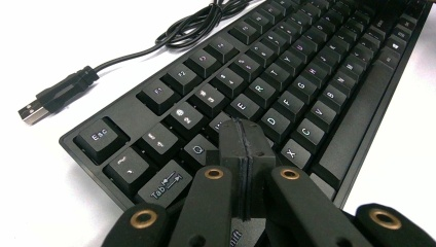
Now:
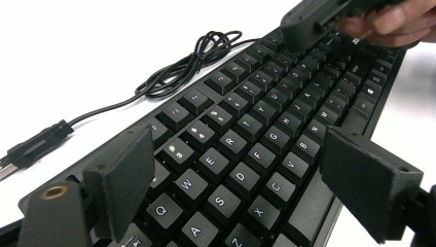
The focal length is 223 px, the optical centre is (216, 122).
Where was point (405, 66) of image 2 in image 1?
[431, 24]
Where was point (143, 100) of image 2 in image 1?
[164, 51]
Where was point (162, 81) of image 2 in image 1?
[183, 32]
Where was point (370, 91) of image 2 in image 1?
[395, 45]
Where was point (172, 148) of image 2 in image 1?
[203, 93]
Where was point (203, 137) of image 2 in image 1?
[232, 83]
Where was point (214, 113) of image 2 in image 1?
[241, 62]
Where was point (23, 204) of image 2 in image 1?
[63, 141]
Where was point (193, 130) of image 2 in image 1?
[222, 76]
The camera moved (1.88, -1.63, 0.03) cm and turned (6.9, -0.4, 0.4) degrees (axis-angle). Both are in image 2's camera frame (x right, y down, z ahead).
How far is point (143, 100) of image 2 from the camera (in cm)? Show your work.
Match in image 1: (164, 51)
Lens distortion: small
Without the rotation = (164, 51) rotated by (-6.9, 0.4, -0.4) degrees = (167, 80)
Shift in x = 167 − 143 = 24 px
Pixels from centre = 167 − 216 = -49 px
Depth = (focal length × move right − pixels from centre × move ahead) / shift = (223 × 1.88 − (-49) × 0.03) / 24 = (419.24 − (-1.47)) / 24 = 420.71 / 24 = 17.5 cm
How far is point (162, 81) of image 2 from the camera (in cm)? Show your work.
Match in image 1: (183, 32)
Lens distortion: small
Without the rotation = (183, 32) rotated by (-6.9, 0.4, -0.4) degrees = (185, 62)
Shift in x = 185 − 162 = 23 px
Pixels from centre = 185 − 216 = -31 px
Depth = (focal length × move right − pixels from centre × move ahead) / shift = (223 × 1.88 − (-31) × 0.03) / 23 = (419.24 − (-0.93)) / 23 = 420.17 / 23 = 18.3 cm
